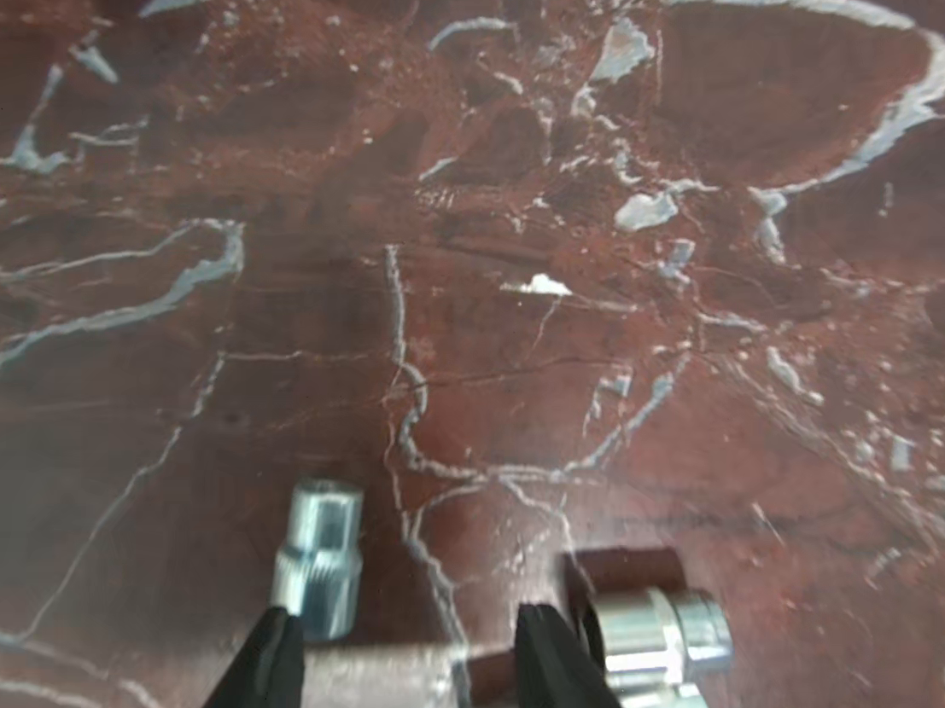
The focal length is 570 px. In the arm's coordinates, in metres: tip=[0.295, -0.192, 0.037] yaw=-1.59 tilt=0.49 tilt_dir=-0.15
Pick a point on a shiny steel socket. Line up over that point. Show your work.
Shiny steel socket: at (320, 564)
Going straight down, the gripper lands at: (397, 562)
Offset right in the picture ≈ -0.015 m
Offset up in the picture ≈ 0.006 m
Picture right, in the arm's axes = (cos(yaw), sin(yaw)) = (cos(-1.59), sin(-1.59)) = (-0.019, -1.000)
Picture up, in the arm's axes = (-sin(yaw), cos(yaw)) = (1.000, -0.019)
Move = offset right · picture right + offset up · picture up = -0.015 · (-0.019, -1.000) + 0.006 · (1.000, -0.019) = (0.006, 0.015) m
Goal = tip + move = (0.295, -0.192) + (0.006, 0.015) = (0.301, -0.177) m
Length of the move = √(0.006² + 0.015²) = 0.016 m
Lined up before the move (within 0.02 m)? 0.016 < 0.02, so yes
